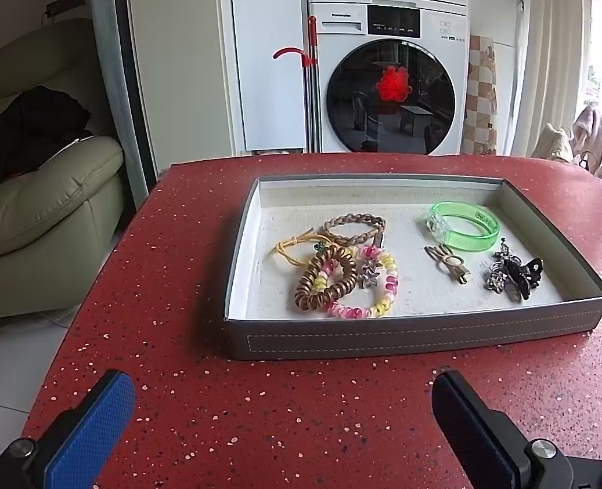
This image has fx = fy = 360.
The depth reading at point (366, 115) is 1.248 m.
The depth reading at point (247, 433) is 0.174 m.
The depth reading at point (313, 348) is 0.209 m.
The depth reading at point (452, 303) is 0.248 m.
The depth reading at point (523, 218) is 0.331 m.
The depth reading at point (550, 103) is 0.973 m.
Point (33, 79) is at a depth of 1.026 m.
